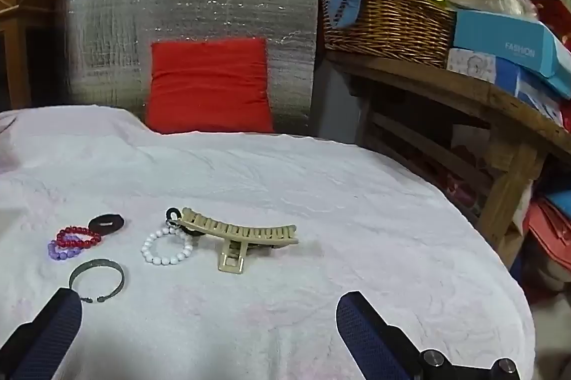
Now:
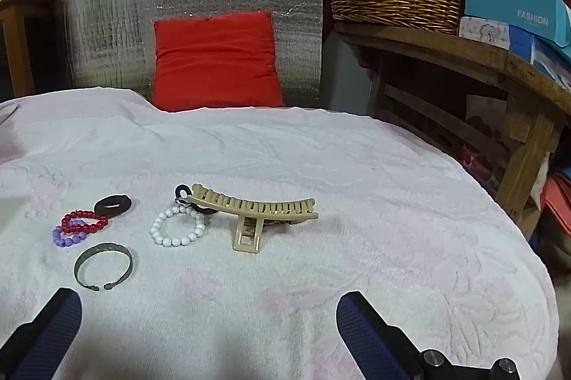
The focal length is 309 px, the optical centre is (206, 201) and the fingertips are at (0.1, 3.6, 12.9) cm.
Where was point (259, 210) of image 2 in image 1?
[244, 234]
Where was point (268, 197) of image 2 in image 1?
[253, 222]
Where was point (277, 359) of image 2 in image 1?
[256, 370]
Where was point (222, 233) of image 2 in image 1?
[209, 254]
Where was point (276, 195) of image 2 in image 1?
[260, 220]
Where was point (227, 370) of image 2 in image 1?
[209, 378]
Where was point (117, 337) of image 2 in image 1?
[109, 345]
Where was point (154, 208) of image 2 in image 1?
[146, 228]
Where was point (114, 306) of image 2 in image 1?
[106, 317]
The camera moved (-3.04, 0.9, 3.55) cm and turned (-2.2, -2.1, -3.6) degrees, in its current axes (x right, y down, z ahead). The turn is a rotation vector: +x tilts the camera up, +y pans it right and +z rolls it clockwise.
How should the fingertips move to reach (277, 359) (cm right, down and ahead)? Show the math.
Match in image 1: (256, 370)
Lens distortion: too large to triangulate
Estimated depth ≈ 20.4 cm
Right of the camera ≈ 5.3 cm
Down from the camera ≈ 11.8 cm
Offset = (right, down, depth) - fingertips = (5.3, 11.8, 20.4) - (0.1, 3.6, 12.9) = (5.2, 8.2, 7.5) cm
Between the fingers? no
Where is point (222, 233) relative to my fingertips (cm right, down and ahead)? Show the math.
Match in image 1: (209, 254)
Lens distortion: small
Corrected for the turn = (209, 254) rotated by (2.2, 2.1, 3.6) degrees = (217, 242)
Disparity in y = 242 - 233 = 9 px, too small to triangulate
Estimated depth ≈ 33.1 cm
Right of the camera = (x - centre x) × depth / focal length = (222 - 206) × 33.1 / 309 = 1.7 cm
Down from the camera = (y - centre y) × depth / focal length = (233 - 201) × 33.1 / 309 = 3.4 cm
Offset = (right, down, depth) - fingertips = (1.7, 3.4, 33.1) - (0.1, 3.6, 12.9) = (1.6, -0.2, 20.2) cm
Between the fingers? no
